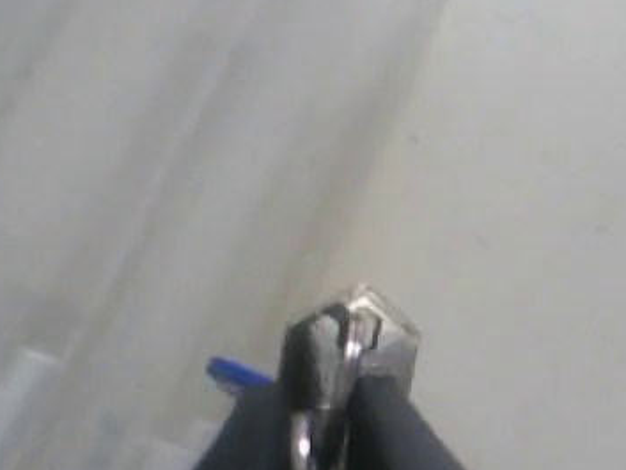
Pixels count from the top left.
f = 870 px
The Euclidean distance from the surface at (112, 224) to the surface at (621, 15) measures 16 centimetres.
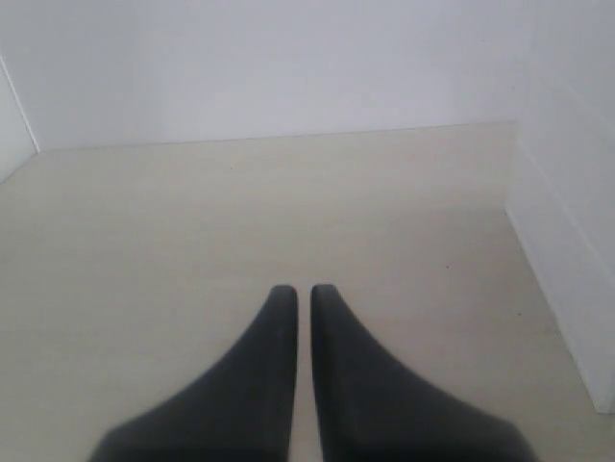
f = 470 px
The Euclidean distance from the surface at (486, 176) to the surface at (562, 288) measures 21 centimetres.
